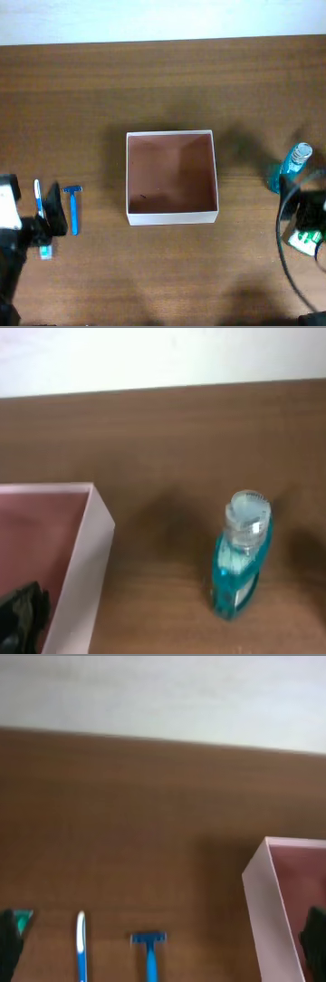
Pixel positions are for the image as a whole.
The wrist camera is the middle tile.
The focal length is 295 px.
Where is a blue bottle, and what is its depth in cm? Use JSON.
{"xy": [241, 553], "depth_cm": 22.7}
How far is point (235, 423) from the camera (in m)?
0.522
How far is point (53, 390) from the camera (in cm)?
63.0
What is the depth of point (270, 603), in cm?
33.4
